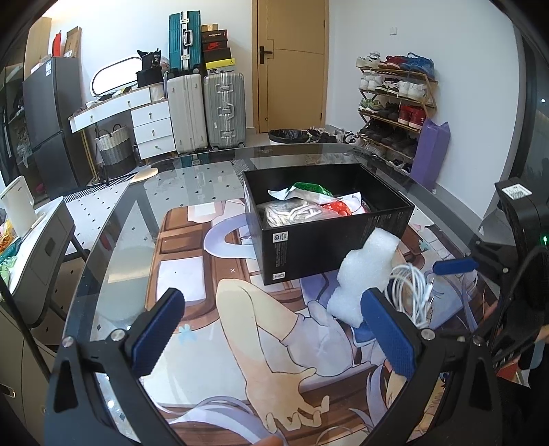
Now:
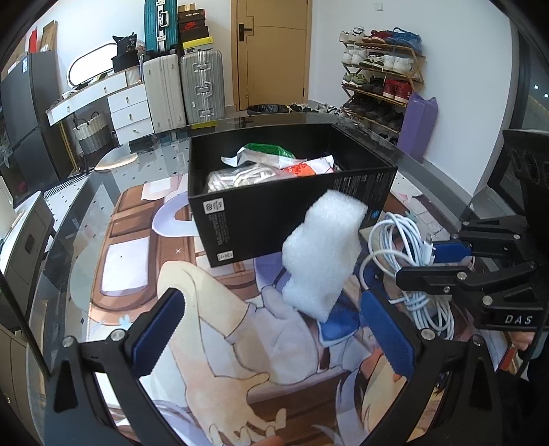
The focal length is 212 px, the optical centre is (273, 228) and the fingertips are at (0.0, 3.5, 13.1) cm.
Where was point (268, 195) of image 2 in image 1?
[319, 229]
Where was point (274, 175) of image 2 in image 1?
[320, 212]
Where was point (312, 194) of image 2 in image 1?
[350, 228]
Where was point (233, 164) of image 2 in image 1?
[280, 197]
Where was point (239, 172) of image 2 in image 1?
[291, 207]
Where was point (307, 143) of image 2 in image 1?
[338, 180]
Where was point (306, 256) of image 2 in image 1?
[353, 278]
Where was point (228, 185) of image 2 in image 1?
[284, 219]
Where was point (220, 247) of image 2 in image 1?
[276, 269]
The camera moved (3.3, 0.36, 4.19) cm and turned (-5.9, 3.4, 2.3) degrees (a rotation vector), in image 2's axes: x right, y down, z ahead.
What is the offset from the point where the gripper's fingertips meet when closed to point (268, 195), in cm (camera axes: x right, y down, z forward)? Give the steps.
Match in image 1: (319, 229)
Lens distortion: small
With the camera's turn undone = (319, 229) rotated by (5.9, -3.4, -2.3) degrees = (306, 206)
Shift in x = 306 - 268 = 38 px
Pixels from centre = 306 - 273 = 33 px
Depth = (focal length * move right - pixels from centre * move ahead) / shift = (212 * 3.3 - 33 * 4.19) / 38 = (699.6 - 138.27) / 38 = 561.33 / 38 = 14.8 cm
Right of the camera = (x - centre x) * depth / focal length = (268 - 273) * 14.8 / 212 = -0.3 cm
Down from the camera = (y - centre y) * depth / focal length = (195 - 228) * 14.8 / 212 = -2.3 cm
From the fingertips = (right, down, depth) - fingertips = (-0.3, -2.3, 14.8) - (0.0, 3.5, 13.1) = (-0.3, -5.8, 1.7) cm
Between the fingers? no
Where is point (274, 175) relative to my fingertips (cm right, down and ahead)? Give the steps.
Match in image 1: (320, 212)
Lens distortion: small
With the camera's turn undone = (320, 212) rotated by (5.9, -3.4, -2.3) degrees = (306, 188)
Shift in x = 306 - 274 = 32 px
Pixels from centre = 306 - 273 = 33 px
Depth = (focal length * move right - pixels from centre * move ahead) / shift = (212 * 3.3 - 33 * 4.19) / 32 = (699.6 - 138.27) / 32 = 561.33 / 32 = 17.5 cm
Right of the camera = (x - centre x) * depth / focal length = (274 - 273) * 17.5 / 212 = 0.1 cm
Down from the camera = (y - centre y) * depth / focal length = (175 - 228) * 17.5 / 212 = -4.4 cm
From the fingertips = (right, down, depth) - fingertips = (0.1, -4.4, 17.5) - (0.0, 3.5, 13.1) = (0.1, -7.9, 4.4) cm
Between the fingers? no
